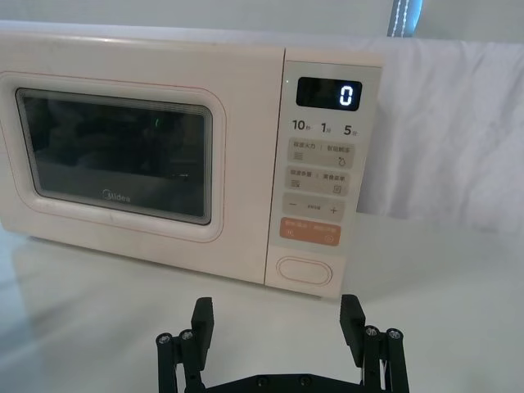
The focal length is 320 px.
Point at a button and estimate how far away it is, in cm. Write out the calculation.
Location: (302, 269)
Edges: (276, 266), (331, 275)
Span in the image = sqrt((331 - 276)**2 + (275 - 266)**2) = 56 px
Actual span ~ 5.8 cm
Depth = focal length * actual span / span in the image = 320 * 5.8 / 56 = 33.1 cm
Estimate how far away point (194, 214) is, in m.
0.349
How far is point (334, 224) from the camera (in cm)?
30.9
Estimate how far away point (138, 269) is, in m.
0.381
